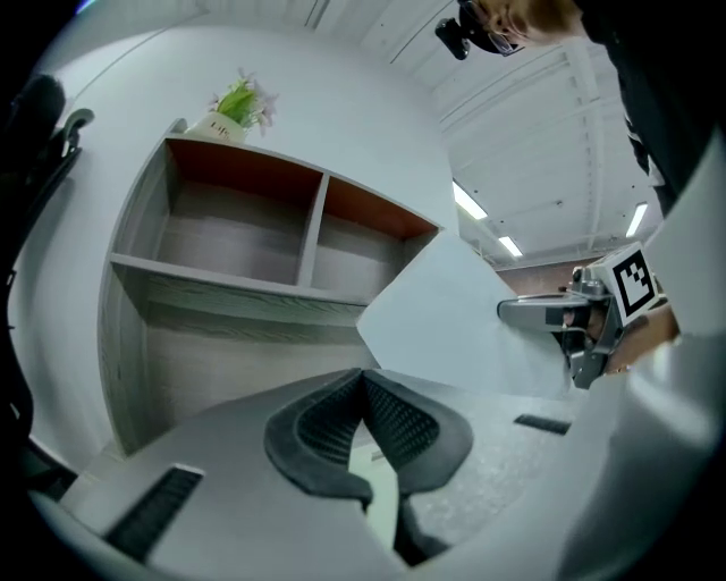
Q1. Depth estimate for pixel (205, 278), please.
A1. 17.3 cm

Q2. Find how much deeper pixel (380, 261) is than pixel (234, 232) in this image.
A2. 18.3 cm

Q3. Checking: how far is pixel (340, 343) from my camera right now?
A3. 40.1 cm

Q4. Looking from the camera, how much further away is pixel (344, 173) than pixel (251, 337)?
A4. 13.7 cm

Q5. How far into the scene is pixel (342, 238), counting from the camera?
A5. 42.5 cm

